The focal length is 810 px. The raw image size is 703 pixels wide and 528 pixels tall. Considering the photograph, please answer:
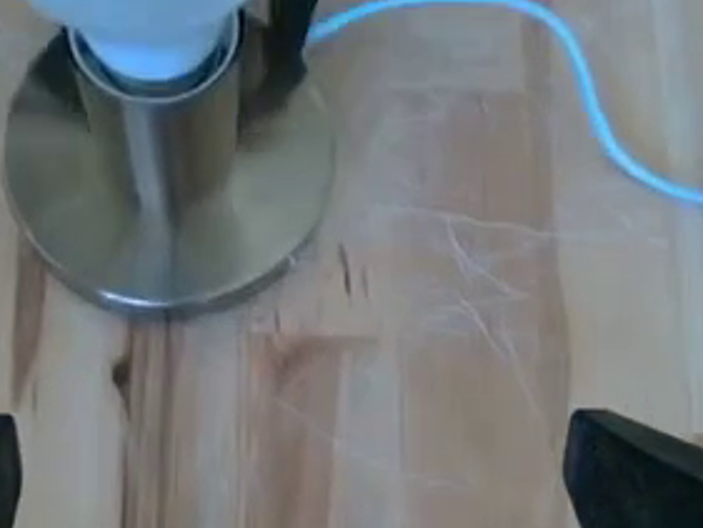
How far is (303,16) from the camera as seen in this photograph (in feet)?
0.84

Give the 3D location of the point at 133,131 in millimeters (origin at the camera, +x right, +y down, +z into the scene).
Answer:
(-56, -34, 206)

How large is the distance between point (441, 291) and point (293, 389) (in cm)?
5.4

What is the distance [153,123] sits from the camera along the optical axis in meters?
0.20

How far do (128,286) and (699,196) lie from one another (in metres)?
0.18

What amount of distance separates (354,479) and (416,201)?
88mm

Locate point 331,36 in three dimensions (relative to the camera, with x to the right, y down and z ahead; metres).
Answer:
(-0.008, -0.074, 0.276)

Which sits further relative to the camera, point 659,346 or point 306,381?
point 659,346

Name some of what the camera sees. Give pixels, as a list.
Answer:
- white cord (591, 93)

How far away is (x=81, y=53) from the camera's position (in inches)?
7.45

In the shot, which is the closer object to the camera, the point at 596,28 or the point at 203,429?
the point at 203,429

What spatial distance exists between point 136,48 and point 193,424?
11.0 centimetres

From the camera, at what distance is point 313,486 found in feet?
0.76

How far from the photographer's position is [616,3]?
0.972ft

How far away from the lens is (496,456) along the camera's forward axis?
243mm

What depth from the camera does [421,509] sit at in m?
0.23

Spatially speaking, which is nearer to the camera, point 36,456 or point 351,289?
point 36,456

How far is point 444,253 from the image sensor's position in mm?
259
